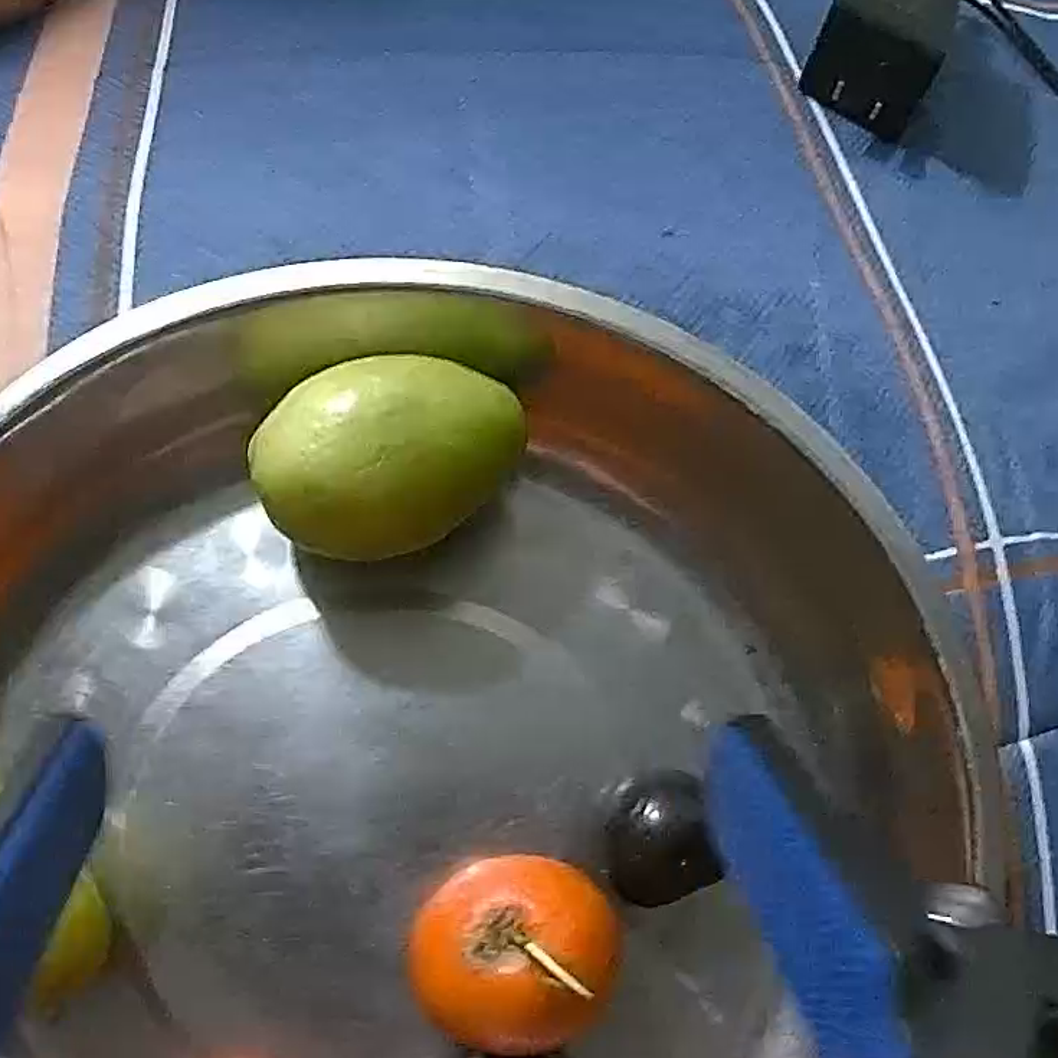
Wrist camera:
[request] Using pixel coordinates with the origin at the top-left corner, does the black charger have a larger x value than the green mango?
[reply] yes
[request] Suppose the picture is reflected across a vertical line. Would the green mango then sit to the right or left of the black charger?
[reply] right
[request] To get the steel bowl at [910, 553] more centred, should the arm rotate the camera a bit left?
[reply] no
